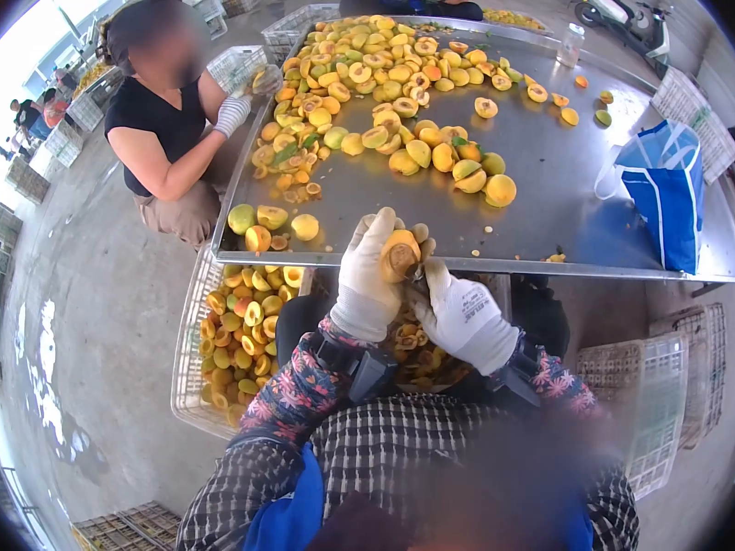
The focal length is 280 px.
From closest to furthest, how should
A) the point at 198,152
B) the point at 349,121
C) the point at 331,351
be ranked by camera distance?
the point at 331,351
the point at 198,152
the point at 349,121

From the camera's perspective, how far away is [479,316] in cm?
28.9

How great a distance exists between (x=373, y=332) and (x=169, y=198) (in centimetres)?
65.0

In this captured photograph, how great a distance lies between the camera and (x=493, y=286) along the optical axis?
66.3 cm

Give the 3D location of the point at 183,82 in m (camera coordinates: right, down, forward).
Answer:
(-0.521, -0.546, 0.533)

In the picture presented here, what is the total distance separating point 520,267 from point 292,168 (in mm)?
518

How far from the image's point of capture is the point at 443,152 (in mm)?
523

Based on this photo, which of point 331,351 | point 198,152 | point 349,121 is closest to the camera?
point 331,351

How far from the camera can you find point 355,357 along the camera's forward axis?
0.971ft

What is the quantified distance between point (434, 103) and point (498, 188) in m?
0.349

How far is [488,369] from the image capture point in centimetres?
28.9

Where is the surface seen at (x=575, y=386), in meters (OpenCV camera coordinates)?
(0.261, 0.140, 0.263)

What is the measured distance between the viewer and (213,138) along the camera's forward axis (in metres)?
0.547

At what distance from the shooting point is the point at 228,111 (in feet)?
1.784

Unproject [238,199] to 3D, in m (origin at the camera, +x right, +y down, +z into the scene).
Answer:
(-0.290, -0.172, 0.577)

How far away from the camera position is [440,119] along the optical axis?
2.052ft

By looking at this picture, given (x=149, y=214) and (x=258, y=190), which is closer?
(x=258, y=190)

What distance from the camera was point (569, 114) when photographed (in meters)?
0.582

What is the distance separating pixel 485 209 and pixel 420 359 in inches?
13.94

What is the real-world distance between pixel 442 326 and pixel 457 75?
73.2 centimetres

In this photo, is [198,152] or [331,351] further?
[198,152]

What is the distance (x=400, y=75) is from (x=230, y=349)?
896mm

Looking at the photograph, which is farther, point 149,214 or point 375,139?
point 149,214
